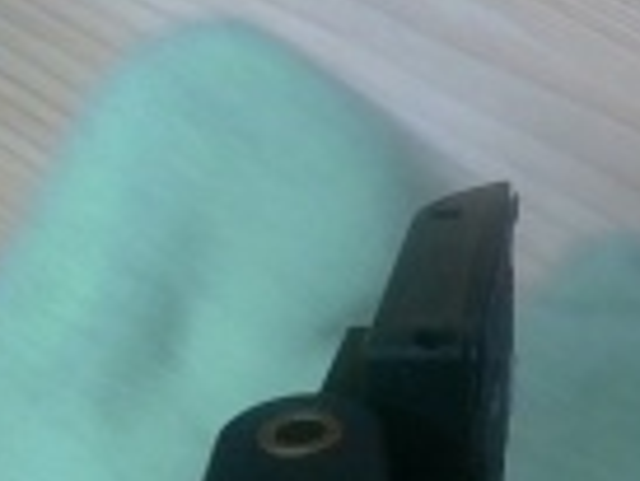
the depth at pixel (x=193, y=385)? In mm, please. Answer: 176 millimeters.
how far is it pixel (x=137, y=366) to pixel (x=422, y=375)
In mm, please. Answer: 110 millimeters.
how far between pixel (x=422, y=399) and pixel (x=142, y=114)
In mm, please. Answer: 126 millimeters.
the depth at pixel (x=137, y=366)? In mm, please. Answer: 178 millimeters.
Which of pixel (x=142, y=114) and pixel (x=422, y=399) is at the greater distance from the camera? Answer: Pixel (x=142, y=114).
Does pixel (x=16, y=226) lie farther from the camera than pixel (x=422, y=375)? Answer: Yes.
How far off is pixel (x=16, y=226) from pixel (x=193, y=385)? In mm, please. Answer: 57 millimeters.
